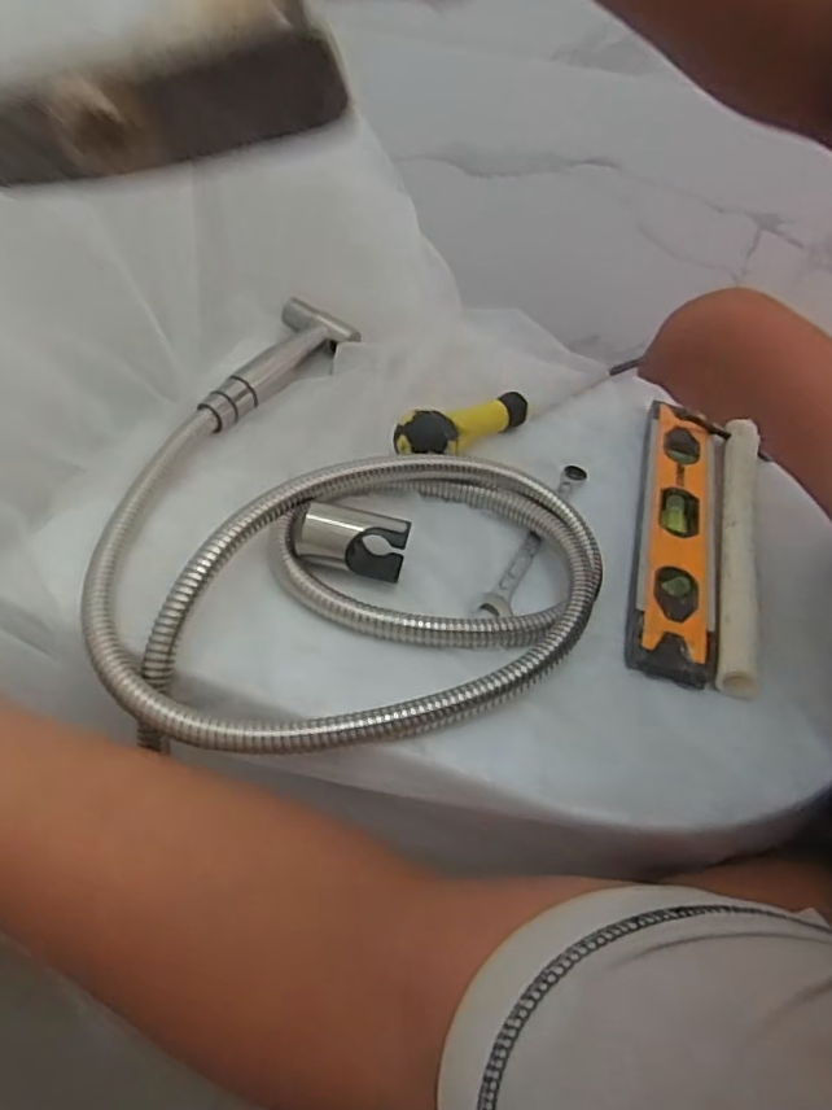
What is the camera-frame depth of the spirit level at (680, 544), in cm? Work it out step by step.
Opposite edges: (680, 408), (671, 682)
Actual span parallel to the image plane ≈ 15.6 cm
Span in the image = sqrt((680 - 671)^2 + (682 - 408)^2) = 274 px
Focal length ≈ 740 px
Depth = focal length * actual span / span in the image = 740 * 15.6 / 274 = 42.1 cm
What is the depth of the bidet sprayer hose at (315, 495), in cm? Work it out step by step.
Opposite edges: (358, 335), (94, 665)
Actual span parallel to the image plane ≈ 21.2 cm
Span in the image = sqrt((358 - 94)^2 + (665 - 335)^2) = 423 px
Depth = focal length * actual span / span in the image = 740 * 21.2 / 423 = 37.1 cm
